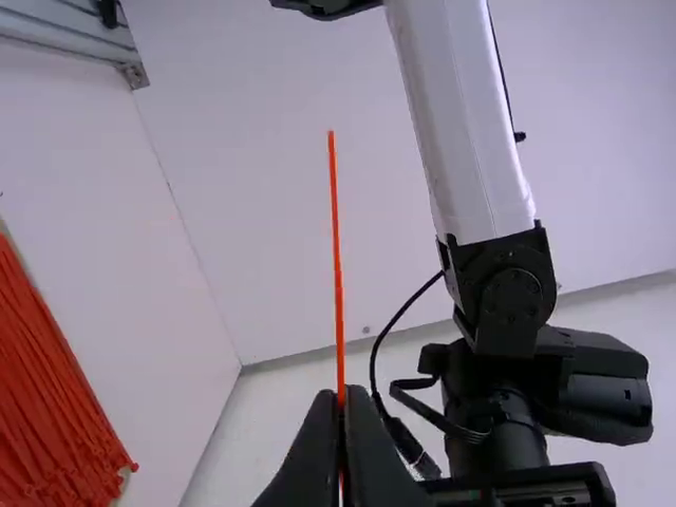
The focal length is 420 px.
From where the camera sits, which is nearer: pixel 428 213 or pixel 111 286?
pixel 111 286

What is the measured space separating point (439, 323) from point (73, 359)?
0.707m

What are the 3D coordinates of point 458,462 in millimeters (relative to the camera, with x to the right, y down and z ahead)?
(69, 117, 237)

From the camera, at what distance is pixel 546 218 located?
0.822 m

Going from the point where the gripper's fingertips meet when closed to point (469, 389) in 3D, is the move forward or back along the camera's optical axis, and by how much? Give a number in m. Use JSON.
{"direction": "forward", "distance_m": 0.169}

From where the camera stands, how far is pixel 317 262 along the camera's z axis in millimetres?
863

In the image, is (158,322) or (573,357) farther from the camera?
(158,322)

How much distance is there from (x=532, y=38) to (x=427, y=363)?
67.3 centimetres

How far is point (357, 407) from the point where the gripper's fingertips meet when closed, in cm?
1.6

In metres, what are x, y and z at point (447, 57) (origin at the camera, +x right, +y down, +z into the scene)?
(0.062, -0.116, 0.237)

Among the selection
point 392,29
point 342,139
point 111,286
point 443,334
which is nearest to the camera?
point 392,29

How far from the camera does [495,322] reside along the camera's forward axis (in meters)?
0.248

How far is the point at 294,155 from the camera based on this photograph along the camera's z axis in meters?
0.790

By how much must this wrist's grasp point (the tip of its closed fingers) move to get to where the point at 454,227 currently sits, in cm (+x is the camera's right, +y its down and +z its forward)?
(6.9, -5.3, 15.6)

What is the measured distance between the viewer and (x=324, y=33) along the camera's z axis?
2.357 feet

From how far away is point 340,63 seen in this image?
73.5cm

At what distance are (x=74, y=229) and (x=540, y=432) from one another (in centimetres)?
56.7

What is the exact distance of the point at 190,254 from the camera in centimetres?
84.0

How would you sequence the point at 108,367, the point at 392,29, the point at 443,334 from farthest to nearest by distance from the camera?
the point at 443,334, the point at 108,367, the point at 392,29

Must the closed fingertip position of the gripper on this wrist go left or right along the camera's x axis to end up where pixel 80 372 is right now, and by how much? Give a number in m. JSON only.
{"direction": "left", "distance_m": 0.304}

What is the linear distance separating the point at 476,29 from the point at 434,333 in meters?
0.755

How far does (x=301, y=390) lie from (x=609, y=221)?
711 mm

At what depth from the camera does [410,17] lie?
239 mm

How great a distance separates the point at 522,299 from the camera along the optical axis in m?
0.244

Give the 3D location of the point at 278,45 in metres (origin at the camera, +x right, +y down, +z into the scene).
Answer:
(-0.108, -0.375, 0.727)

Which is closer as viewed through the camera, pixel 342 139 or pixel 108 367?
pixel 108 367

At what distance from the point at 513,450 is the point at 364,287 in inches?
26.05
